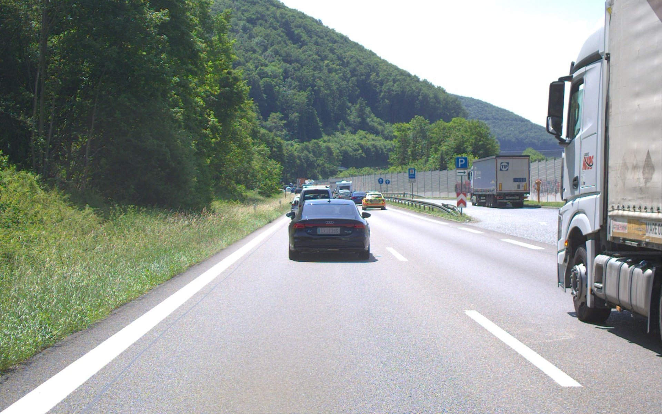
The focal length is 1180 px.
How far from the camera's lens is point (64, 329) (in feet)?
40.1

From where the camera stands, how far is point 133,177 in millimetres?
46677

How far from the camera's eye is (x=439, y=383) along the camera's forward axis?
31.5 ft

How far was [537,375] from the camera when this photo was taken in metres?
10.1

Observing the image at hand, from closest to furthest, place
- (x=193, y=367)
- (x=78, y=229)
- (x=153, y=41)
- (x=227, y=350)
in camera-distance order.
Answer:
1. (x=193, y=367)
2. (x=227, y=350)
3. (x=78, y=229)
4. (x=153, y=41)

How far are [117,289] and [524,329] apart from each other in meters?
5.99

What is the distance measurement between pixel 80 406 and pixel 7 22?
46244 millimetres

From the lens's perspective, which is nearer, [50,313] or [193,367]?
[193,367]

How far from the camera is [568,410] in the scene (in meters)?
8.39

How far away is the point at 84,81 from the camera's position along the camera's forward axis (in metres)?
48.2

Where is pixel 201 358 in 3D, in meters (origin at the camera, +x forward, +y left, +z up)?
(11.00, 1.19, -1.44)

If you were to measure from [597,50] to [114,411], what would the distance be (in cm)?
760

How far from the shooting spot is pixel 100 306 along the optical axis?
14588mm

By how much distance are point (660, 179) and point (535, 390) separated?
3.01 metres

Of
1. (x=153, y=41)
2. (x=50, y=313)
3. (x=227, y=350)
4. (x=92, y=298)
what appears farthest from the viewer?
(x=153, y=41)

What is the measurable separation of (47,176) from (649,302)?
3378cm

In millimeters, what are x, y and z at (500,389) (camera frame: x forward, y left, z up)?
(9182, -1337, -1442)

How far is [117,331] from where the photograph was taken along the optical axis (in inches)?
517

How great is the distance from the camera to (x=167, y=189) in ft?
154

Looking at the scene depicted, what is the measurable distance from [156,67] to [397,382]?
3852 cm

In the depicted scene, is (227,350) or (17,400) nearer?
(17,400)

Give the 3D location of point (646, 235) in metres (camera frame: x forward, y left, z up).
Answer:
(11.65, -3.13, -0.32)

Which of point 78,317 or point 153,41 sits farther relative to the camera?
point 153,41
